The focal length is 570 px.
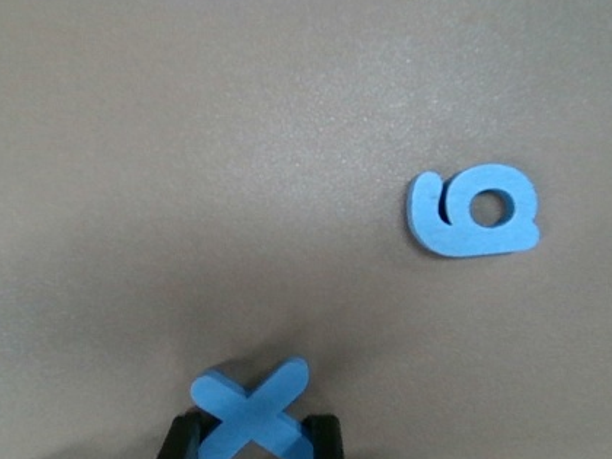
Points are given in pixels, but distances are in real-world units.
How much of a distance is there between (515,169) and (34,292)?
13.3 centimetres

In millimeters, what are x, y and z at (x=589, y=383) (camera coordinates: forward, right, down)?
(154, 77, 42)

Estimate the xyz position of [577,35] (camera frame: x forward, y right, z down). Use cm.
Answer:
(15.1, 7.2, -5.1)

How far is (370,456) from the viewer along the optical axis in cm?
15.5

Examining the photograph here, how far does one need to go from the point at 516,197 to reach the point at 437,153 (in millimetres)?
23

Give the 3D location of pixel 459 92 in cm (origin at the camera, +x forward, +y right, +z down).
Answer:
(15.1, 4.1, -3.6)

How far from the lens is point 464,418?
0.507 ft

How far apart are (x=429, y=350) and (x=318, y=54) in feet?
0.279

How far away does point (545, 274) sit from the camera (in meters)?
0.153

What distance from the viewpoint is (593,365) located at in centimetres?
15.4

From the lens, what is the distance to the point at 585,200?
0.153 metres

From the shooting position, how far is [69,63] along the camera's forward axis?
0.150m

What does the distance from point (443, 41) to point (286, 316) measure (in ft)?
0.278

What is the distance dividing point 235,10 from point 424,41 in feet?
0.167

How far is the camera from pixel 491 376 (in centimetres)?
15.4

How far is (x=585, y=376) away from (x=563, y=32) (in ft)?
0.304

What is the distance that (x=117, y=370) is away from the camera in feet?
0.503

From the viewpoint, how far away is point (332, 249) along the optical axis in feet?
0.501
